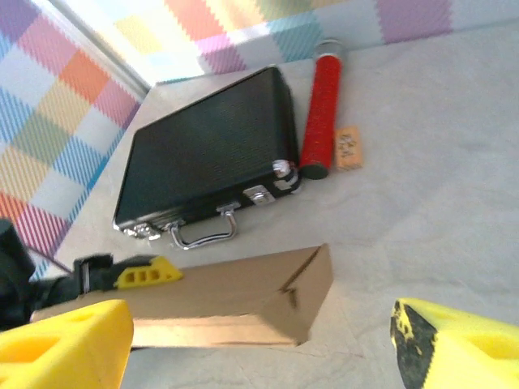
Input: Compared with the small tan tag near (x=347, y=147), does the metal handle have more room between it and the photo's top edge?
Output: yes
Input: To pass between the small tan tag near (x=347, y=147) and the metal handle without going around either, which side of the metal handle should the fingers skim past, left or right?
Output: right
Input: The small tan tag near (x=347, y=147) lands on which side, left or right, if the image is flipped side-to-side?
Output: left
